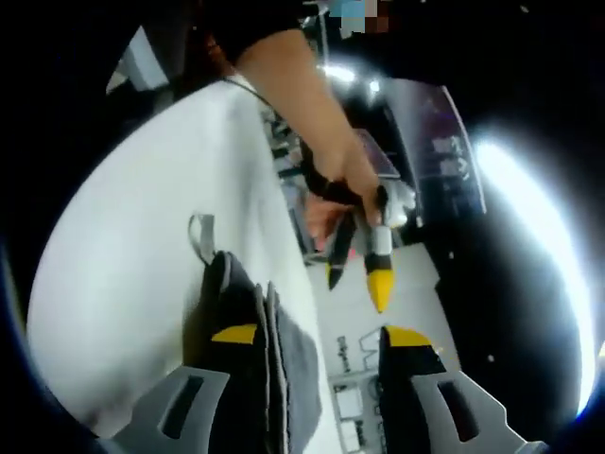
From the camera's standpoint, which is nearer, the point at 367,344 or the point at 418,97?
the point at 418,97

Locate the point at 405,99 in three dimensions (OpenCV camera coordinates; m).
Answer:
(0.366, -0.546, 0.609)

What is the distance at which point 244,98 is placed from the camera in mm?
295

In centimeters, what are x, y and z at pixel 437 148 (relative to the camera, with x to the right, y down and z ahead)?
(46.2, -32.5, 59.8)

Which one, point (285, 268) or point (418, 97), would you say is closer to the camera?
point (285, 268)

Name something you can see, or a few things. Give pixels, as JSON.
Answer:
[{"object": "table", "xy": [124, 247]}]

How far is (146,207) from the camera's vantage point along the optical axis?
0.07 metres

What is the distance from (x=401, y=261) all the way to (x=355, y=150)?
10.878 ft

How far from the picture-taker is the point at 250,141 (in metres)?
0.31

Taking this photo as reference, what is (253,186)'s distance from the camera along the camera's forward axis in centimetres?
29.9

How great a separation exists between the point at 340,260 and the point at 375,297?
0.331 ft

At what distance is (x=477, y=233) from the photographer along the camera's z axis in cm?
217.9

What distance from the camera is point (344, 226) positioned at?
0.965ft

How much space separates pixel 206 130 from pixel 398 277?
335.4 centimetres

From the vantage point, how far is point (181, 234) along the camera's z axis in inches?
4.11

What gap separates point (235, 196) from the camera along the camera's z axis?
8.43 inches

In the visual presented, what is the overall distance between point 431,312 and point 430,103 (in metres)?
3.08

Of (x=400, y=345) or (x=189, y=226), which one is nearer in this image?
(x=400, y=345)
